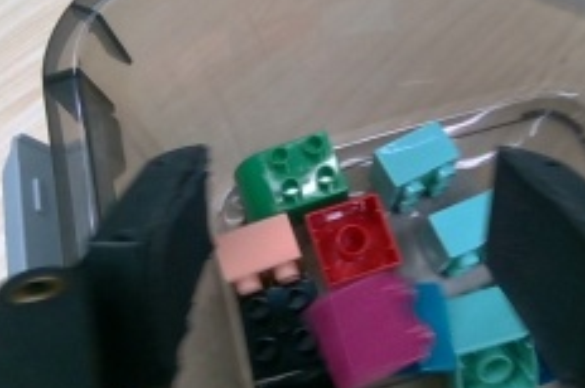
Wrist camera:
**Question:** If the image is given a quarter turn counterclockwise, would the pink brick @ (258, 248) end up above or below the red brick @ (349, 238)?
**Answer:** Below.

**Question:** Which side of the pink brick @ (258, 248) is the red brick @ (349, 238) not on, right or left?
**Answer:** Left.

